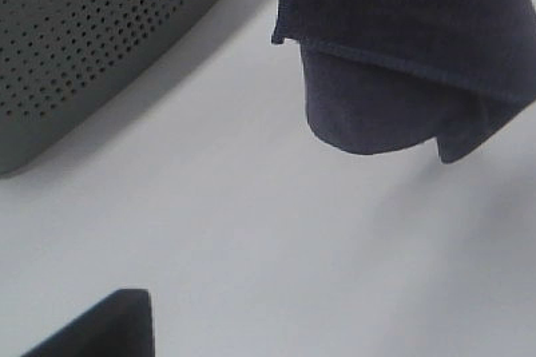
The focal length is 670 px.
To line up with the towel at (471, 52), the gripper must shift right.
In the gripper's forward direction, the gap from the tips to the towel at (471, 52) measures 22.7 centimeters.
